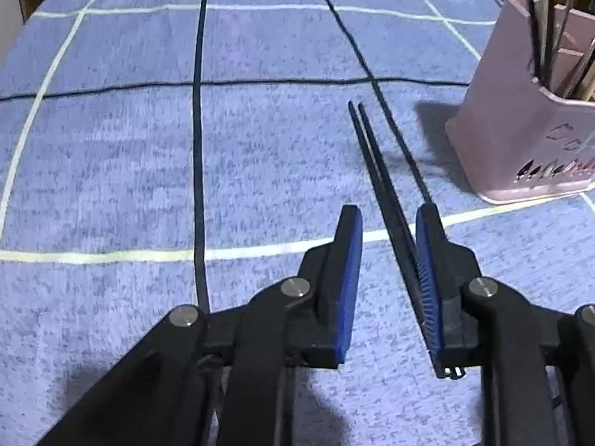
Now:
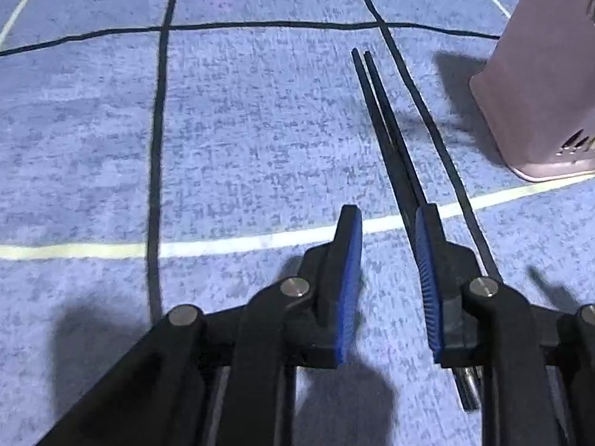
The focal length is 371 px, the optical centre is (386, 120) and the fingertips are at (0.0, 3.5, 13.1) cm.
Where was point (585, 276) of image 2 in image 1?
[539, 278]
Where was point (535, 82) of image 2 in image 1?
[497, 120]
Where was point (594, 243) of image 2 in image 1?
[549, 252]
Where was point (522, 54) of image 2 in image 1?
[487, 98]
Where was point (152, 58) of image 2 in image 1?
[188, 108]
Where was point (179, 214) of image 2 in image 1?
[219, 228]
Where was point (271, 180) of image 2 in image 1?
[288, 204]
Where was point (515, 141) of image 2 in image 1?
[481, 171]
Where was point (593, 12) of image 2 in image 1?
[532, 69]
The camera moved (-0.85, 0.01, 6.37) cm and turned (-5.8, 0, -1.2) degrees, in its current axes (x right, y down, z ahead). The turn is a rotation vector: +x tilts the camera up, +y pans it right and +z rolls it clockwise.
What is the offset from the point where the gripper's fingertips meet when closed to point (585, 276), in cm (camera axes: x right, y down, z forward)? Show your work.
In image 1: (539, 278)
Lens distortion: too large to triangulate
Depth by eye ≈ 18.6 cm
Right of the camera ≈ 12.0 cm
Down from the camera ≈ 9.4 cm
Offset = (right, down, depth) - fingertips = (12.0, 9.4, 18.6) - (0.0, 3.5, 13.1) = (12.0, 5.9, 5.5) cm
If I closed now, would that point be between the fingertips? no
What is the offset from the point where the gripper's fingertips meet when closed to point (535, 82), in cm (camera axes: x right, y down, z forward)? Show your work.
In image 1: (497, 120)
Lens distortion: too large to triangulate
Depth by eye ≈ 21.2 cm
Right of the camera ≈ 9.1 cm
Down from the camera ≈ -2.3 cm
Offset = (right, down, depth) - fingertips = (9.1, -2.3, 21.2) - (0.0, 3.5, 13.1) = (9.1, -5.8, 8.1) cm
If I closed now, would that point be between the fingertips? no
